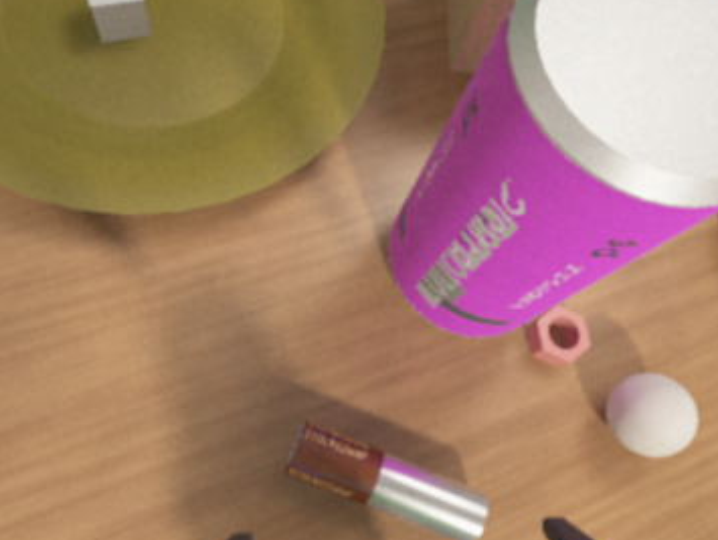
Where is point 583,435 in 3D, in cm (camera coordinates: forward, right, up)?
(22.0, 8.4, -6.2)

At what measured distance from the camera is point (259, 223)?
226 mm

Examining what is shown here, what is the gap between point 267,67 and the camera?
24.6 centimetres

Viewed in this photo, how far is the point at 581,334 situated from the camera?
223mm

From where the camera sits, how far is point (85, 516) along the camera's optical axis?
183 mm

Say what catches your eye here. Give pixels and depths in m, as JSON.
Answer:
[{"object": "plate", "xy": [138, 106], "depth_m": 0.230}, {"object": "battery", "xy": [387, 484], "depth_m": 0.185}, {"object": "cube", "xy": [116, 1], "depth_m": 0.222}, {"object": "ball", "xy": [652, 415], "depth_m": 0.199}, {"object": "can", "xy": [591, 136], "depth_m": 0.113}]

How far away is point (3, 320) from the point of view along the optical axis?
19.9 centimetres

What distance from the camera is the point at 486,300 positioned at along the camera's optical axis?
183 mm

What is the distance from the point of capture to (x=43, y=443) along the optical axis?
0.19 meters

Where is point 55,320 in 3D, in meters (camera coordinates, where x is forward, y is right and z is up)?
(0.202, -0.104, -0.017)

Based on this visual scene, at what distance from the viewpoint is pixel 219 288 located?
215mm
